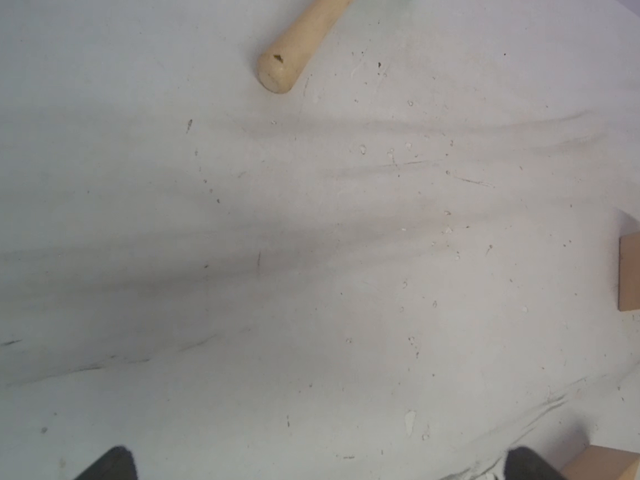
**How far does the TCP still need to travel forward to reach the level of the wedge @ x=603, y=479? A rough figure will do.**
0.07 metres

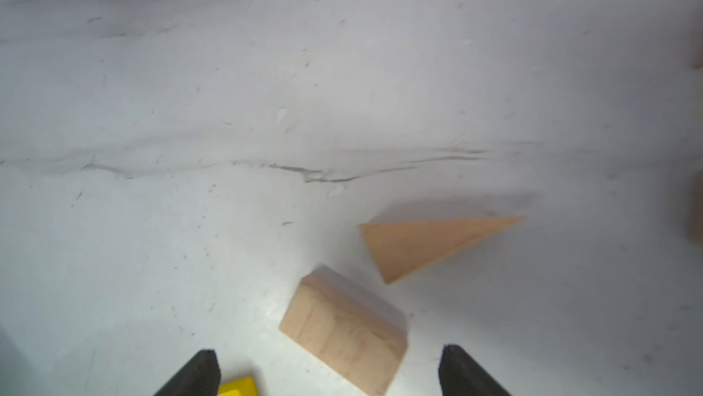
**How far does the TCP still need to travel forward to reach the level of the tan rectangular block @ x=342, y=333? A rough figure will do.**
0.04 metres

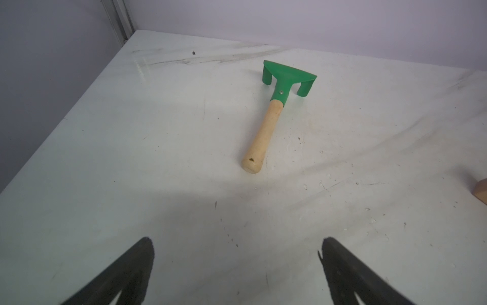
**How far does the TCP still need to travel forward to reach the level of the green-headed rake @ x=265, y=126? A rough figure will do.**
0.12 metres

